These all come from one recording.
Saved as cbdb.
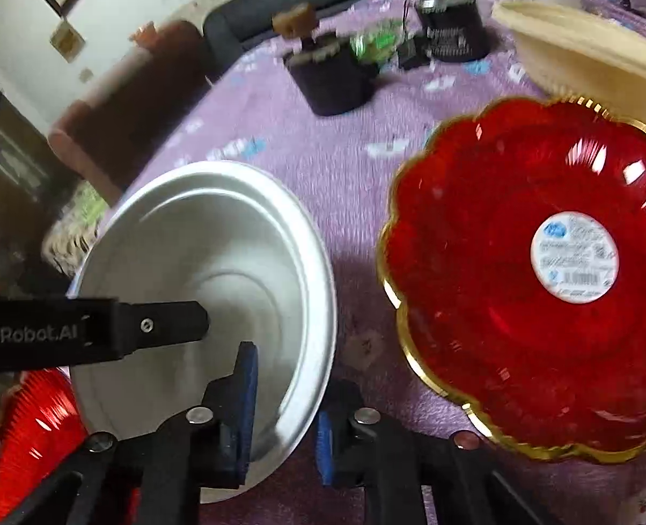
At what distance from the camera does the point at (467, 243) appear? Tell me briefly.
Estimated at 5.3 inches.
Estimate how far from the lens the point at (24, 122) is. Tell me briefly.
76.1 inches, roughly.
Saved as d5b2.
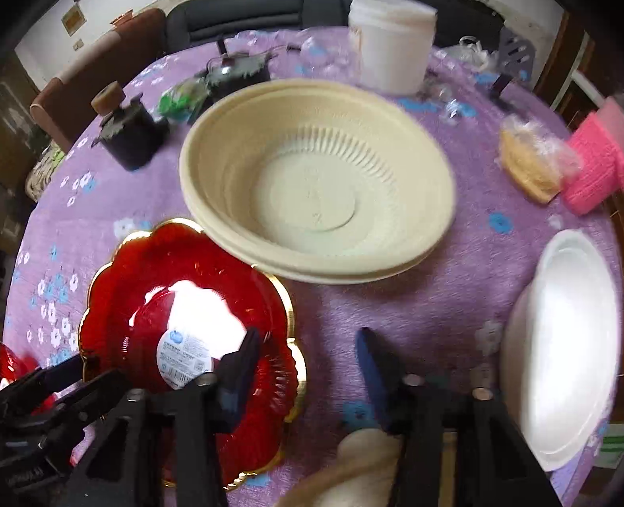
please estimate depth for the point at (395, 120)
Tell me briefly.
Roughly 5.5 inches from the viewpoint.
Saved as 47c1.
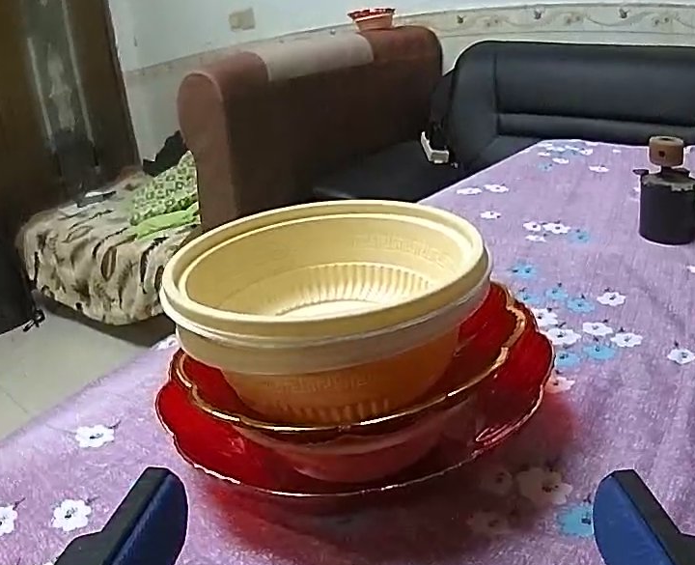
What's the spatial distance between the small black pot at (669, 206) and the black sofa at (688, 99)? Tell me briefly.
About 45.7 inches apart.
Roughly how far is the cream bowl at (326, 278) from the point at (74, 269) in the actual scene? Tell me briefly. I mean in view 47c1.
That's roughly 85.5 inches.
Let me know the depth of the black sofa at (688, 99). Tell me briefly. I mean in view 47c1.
It's about 53.3 inches away.
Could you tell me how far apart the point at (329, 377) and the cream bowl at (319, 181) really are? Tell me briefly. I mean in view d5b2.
That's roughly 4.8 inches.
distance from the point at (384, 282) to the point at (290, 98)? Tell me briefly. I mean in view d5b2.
approx 5.4 inches
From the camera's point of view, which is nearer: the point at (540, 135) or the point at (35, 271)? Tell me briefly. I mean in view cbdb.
The point at (540, 135), by the look of it.
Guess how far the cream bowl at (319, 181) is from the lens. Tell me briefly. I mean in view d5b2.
Close to 6.3 inches.
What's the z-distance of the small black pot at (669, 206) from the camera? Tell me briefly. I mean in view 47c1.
I'd say 18.7 inches.
